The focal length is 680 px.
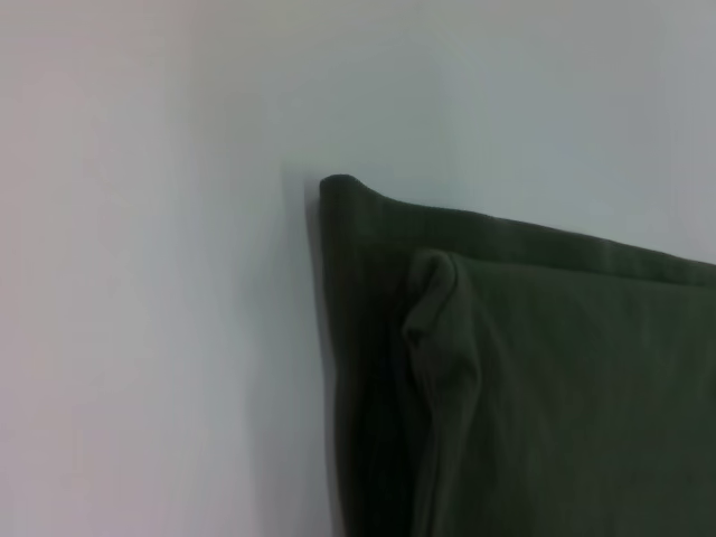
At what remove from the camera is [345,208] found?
0.731 feet

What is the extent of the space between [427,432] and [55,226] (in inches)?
4.72

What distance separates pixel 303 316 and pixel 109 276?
58mm

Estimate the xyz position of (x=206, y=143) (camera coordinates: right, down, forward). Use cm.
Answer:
(-4.4, -3.9, 20.8)

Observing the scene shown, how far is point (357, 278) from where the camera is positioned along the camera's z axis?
21.9 cm

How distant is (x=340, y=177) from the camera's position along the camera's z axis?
0.226m

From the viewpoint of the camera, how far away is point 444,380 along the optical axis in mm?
208

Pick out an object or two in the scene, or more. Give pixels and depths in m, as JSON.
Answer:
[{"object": "shirt", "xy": [537, 379], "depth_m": 0.242}]

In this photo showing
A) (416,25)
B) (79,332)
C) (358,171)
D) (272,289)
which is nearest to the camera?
(79,332)

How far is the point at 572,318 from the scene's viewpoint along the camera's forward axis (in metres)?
0.262

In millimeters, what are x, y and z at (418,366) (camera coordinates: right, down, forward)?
(21, 29, 210)

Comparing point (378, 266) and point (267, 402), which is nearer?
point (267, 402)

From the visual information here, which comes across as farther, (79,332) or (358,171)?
(358,171)

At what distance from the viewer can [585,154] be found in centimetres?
32.6

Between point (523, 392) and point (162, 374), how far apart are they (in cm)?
12.3

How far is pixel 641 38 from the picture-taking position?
1.316 feet

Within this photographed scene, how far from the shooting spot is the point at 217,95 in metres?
0.217

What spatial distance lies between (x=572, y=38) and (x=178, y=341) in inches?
10.77
